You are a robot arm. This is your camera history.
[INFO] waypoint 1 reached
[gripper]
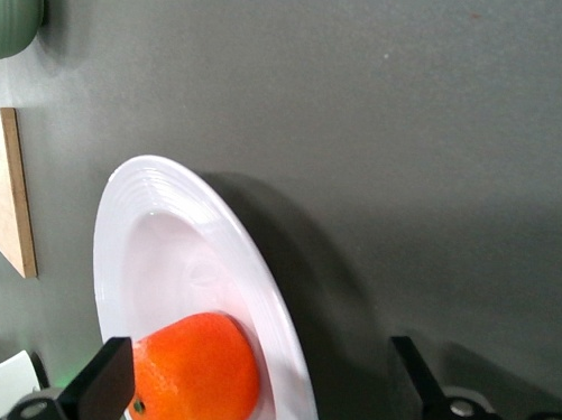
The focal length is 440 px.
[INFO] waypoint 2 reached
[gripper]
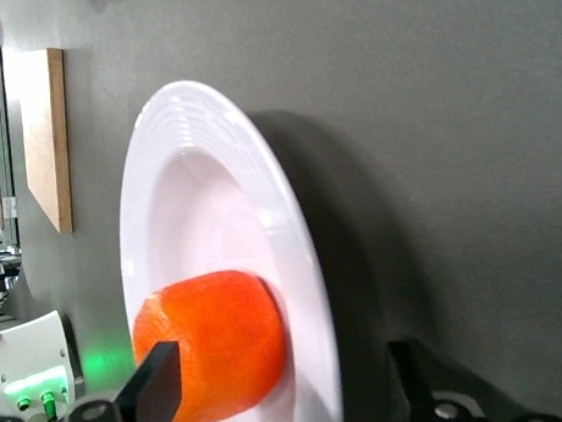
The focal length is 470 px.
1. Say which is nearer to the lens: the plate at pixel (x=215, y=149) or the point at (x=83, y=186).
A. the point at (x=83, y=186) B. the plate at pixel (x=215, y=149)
B
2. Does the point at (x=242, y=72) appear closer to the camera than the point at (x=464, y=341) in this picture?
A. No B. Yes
A
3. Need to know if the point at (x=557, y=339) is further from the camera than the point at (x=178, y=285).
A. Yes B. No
B
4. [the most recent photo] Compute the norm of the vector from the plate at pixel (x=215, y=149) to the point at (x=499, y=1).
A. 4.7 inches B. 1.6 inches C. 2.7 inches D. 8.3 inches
A
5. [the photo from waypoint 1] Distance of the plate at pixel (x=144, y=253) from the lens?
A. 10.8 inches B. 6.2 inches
A
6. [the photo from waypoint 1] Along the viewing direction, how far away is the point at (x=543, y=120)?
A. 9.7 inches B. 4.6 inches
B
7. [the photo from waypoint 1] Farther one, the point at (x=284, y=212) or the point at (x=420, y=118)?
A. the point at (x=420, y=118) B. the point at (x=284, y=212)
B
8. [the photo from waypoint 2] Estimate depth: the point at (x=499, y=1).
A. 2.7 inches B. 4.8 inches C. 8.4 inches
B
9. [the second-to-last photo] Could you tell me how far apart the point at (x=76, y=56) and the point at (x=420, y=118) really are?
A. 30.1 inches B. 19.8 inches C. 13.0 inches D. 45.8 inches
C
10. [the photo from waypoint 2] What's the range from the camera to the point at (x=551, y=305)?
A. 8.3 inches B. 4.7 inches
B
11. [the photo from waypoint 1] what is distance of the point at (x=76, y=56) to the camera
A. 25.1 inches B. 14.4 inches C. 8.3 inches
B
